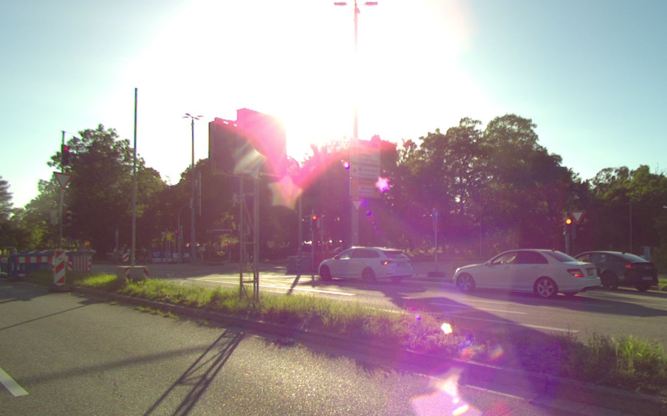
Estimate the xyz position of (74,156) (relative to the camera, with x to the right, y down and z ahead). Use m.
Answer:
(-33.06, -6.33, 67.79)

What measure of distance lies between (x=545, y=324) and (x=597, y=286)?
5.88 m

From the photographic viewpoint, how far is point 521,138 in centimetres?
7396

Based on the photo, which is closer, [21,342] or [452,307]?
[21,342]

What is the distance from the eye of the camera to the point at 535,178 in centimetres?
7082

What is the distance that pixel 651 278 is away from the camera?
16.5 metres

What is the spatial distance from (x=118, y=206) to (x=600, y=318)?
244ft

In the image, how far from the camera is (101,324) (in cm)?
984

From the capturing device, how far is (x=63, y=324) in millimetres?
9793

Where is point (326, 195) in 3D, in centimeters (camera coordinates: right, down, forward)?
(-79, -157, 6469)

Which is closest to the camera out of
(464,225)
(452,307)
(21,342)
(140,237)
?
(21,342)

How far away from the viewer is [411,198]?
231 ft

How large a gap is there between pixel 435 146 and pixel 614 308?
60.0 meters

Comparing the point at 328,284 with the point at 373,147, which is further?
the point at 373,147

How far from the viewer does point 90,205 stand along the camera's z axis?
233 ft

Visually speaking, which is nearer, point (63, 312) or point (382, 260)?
point (63, 312)

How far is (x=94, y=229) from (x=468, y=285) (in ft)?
214

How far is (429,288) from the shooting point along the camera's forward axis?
57.1 ft

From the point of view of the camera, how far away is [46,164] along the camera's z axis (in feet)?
227

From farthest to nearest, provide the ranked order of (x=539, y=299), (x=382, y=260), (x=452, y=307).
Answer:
(x=382, y=260) > (x=539, y=299) > (x=452, y=307)

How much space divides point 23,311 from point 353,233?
5626 cm

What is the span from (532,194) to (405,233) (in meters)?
20.3

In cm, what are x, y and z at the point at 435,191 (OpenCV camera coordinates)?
(1465, -226, 6979)
